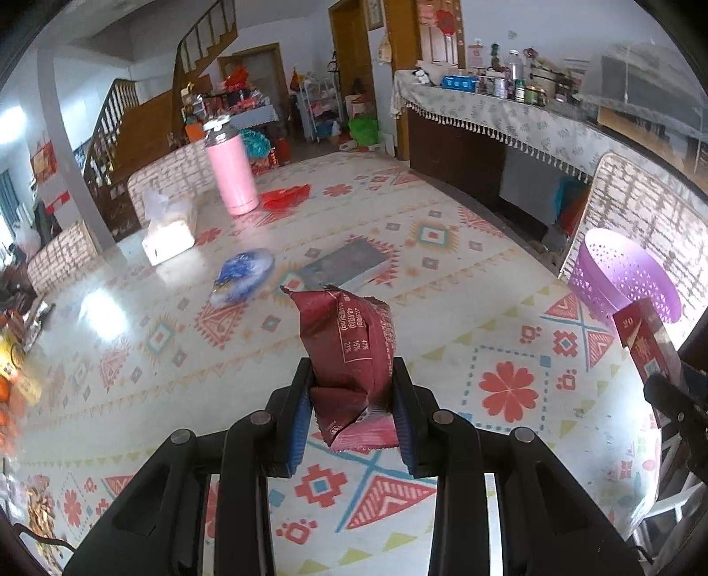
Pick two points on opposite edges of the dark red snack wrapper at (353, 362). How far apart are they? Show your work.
Physical size ≈ 3.1 cm
Endpoints: (315, 373), (394, 351)
Apparent size = √((394 − 315)² + (373 − 351)²) = 82 px
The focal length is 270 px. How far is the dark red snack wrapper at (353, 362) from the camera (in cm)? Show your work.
Depth = focal length × physical size / apparent size = 270 × 3.1 / 82 = 10.2 cm
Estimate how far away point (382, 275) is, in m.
0.299
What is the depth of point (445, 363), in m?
0.214
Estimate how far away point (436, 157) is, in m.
1.398
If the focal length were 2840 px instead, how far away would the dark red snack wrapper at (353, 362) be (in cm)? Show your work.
Depth = focal length × physical size / apparent size = 2840 × 3.1 / 82 = 107.4 cm
